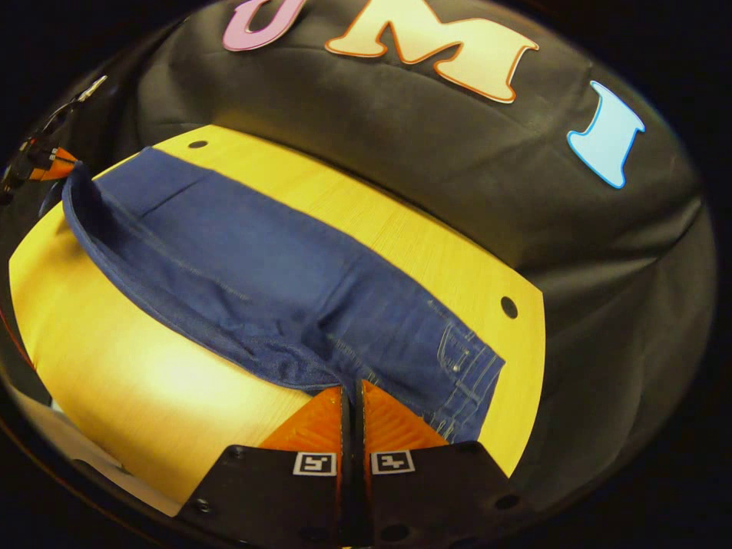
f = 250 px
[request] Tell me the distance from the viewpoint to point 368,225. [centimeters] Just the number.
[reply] 40.8
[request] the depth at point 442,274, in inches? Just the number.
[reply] 15.8
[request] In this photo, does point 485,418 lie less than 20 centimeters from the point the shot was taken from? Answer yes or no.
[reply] No.
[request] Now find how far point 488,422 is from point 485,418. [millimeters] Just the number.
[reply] 14
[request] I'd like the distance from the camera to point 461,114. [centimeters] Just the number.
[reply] 26.1
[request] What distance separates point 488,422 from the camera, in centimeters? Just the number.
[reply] 25.9
